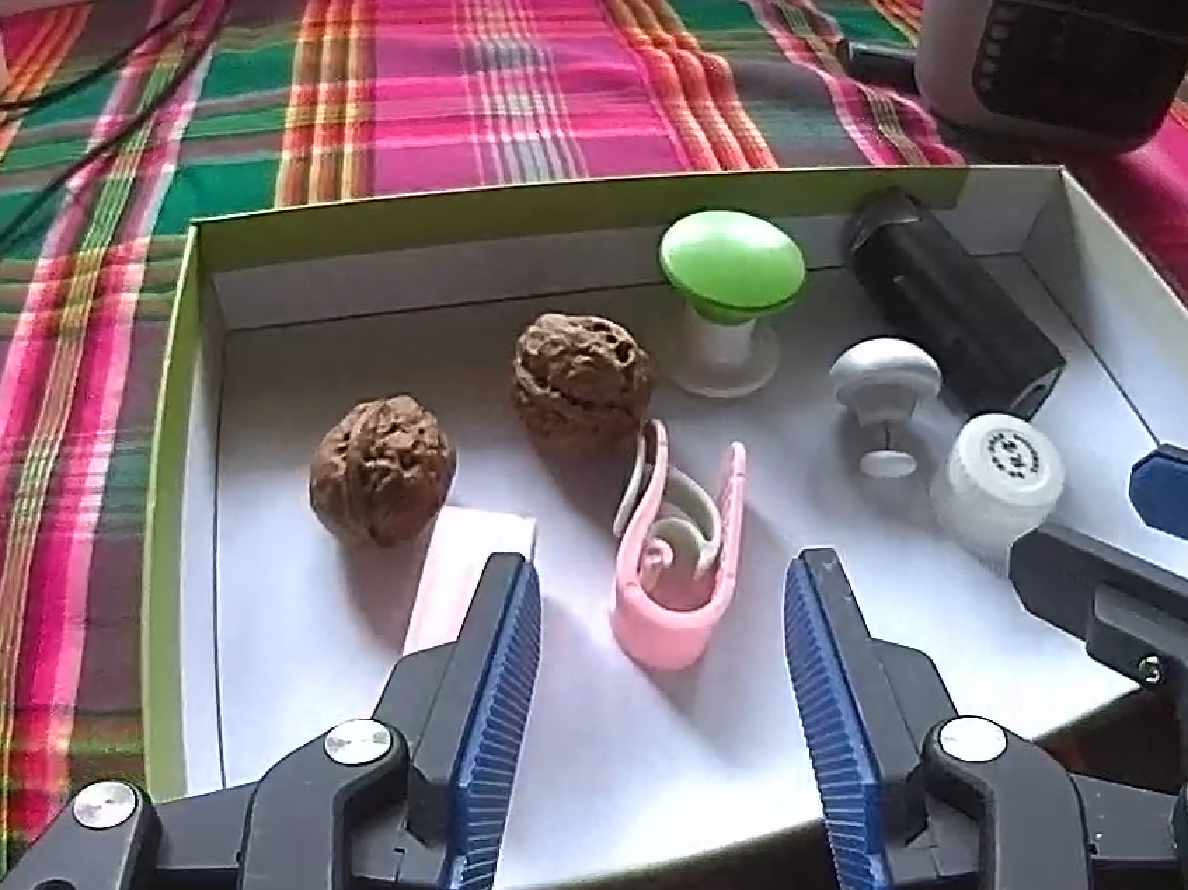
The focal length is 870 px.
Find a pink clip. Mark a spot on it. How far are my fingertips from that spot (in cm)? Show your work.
Where the fingertips would meet: at (657, 579), depth ≈ 13.1 cm
Pink clip: at (679, 538), depth ≈ 16.2 cm
Forward = object depth - fingertip depth = 16.2 - 13.1 = 3.1 cm
Right of the fingertips ≈ 0.4 cm
Down from the fingertips ≈ 0.0 cm
Straight-line distance = √(forward² + right² + down²) = √(3.1² + 0.4² + 0.0²) = 3.1 cm
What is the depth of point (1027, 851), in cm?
6.0
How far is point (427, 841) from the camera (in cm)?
7.0
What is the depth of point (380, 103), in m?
0.271
